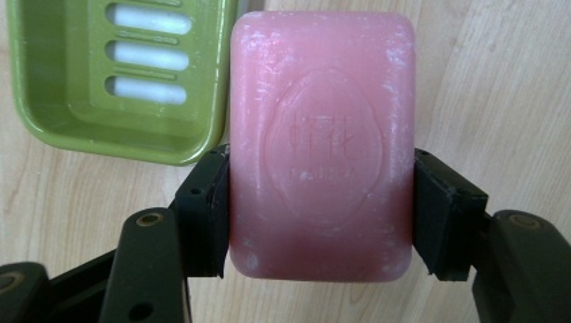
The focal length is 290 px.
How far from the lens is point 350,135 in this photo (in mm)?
70

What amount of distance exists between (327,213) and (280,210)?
0.038ft

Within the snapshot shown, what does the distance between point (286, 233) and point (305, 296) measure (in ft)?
0.465

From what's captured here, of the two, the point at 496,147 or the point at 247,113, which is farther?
the point at 496,147

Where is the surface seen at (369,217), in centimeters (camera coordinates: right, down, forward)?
(2.1, 1.4, 7.1)

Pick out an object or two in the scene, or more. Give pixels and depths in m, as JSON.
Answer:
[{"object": "bar", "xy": [322, 144], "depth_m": 0.070}, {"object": "dish", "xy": [66, 81], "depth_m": 0.139}]

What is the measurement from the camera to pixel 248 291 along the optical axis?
0.631ft

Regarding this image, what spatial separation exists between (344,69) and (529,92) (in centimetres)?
14.8

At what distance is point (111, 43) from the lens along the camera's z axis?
0.143 m

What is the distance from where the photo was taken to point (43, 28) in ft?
0.413

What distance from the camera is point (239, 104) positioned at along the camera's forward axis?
0.071m

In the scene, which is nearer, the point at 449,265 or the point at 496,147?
the point at 449,265

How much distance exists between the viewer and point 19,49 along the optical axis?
0.393 feet

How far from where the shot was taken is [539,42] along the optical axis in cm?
14.9

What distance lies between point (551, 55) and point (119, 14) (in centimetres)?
22.0

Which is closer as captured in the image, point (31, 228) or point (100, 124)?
point (100, 124)

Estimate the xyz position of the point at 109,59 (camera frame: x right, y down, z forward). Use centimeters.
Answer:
(-8.8, -5.1, 14.4)

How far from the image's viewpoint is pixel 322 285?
190mm
